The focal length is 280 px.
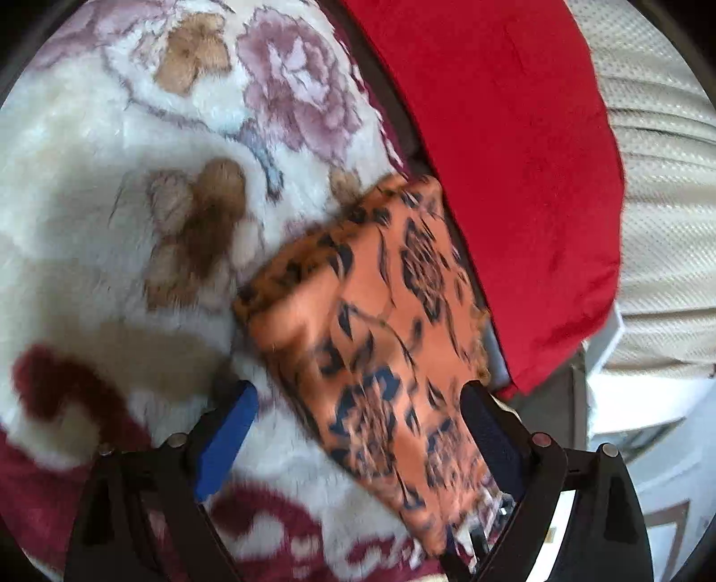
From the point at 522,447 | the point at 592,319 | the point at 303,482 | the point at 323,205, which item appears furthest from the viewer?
the point at 592,319

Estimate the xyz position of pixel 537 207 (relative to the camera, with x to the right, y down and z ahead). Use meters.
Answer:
(0.335, -0.185, 0.408)

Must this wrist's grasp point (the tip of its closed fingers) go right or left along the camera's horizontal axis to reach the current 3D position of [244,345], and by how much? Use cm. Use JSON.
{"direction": "left", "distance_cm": 4.5}

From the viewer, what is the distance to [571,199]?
0.405m

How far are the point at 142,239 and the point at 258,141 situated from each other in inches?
3.01

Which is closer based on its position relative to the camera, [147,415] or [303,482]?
[147,415]

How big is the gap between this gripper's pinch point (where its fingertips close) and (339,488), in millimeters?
69

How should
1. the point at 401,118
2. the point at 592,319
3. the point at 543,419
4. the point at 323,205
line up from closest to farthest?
the point at 323,205 < the point at 401,118 < the point at 592,319 < the point at 543,419

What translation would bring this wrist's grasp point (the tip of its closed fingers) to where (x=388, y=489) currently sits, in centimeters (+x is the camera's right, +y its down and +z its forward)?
(2.0, 7.6, 1.2)

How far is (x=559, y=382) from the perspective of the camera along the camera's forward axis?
922 millimetres

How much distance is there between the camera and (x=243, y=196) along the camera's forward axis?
10.8 cm

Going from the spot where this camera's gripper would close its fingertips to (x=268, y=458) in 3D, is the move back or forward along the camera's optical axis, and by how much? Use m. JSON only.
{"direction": "back", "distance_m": 0.026}

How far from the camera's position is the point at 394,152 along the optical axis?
0.873ft

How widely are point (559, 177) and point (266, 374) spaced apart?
0.574 metres

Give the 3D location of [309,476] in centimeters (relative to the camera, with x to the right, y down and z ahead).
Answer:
(-2.4, 8.6, 12.0)

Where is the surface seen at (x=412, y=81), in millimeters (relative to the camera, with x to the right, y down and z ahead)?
(77, -308, 278)

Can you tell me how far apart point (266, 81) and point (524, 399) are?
4.100ft

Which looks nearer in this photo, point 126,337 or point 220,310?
point 126,337

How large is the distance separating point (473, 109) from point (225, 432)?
462 millimetres

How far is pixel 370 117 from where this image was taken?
0.722 ft

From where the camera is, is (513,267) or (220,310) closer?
(220,310)

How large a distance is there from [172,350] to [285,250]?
0.238 ft

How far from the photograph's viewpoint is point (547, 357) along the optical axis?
25.12 inches

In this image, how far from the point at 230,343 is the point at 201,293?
23mm

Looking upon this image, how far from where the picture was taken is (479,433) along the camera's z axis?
0.087m

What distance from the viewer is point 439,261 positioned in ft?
0.723

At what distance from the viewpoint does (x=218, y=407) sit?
0.268 ft
